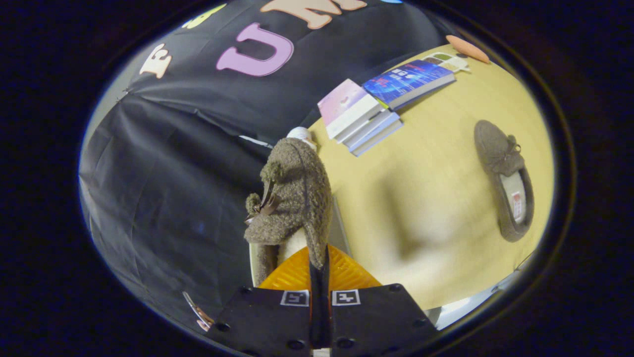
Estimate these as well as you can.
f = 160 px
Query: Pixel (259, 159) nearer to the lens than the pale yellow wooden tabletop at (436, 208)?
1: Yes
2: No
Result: 2
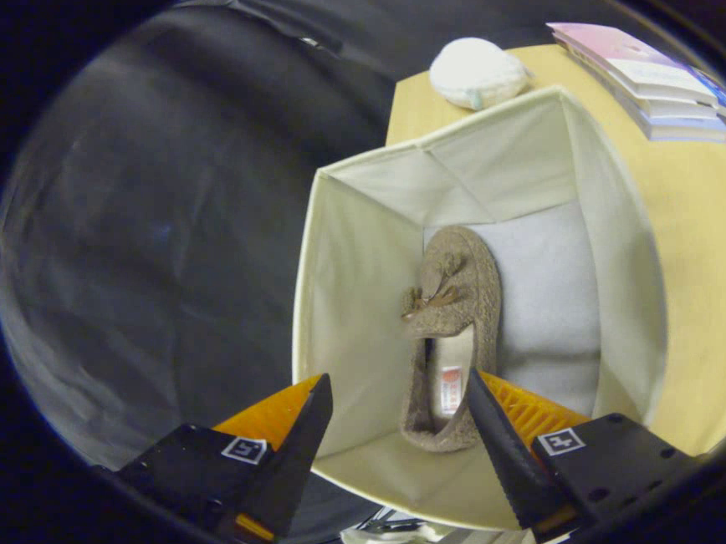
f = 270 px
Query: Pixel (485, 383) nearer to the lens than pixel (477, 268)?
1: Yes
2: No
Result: 1
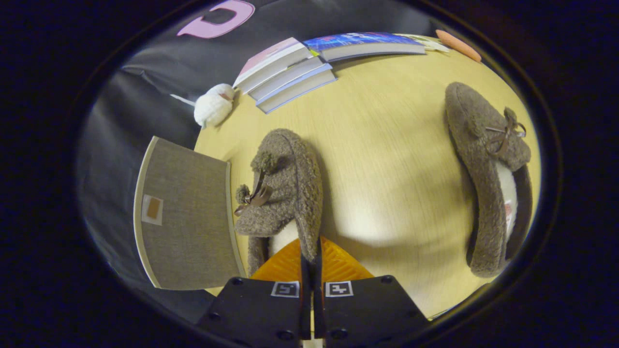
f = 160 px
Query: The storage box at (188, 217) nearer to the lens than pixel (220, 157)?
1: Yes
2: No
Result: 1
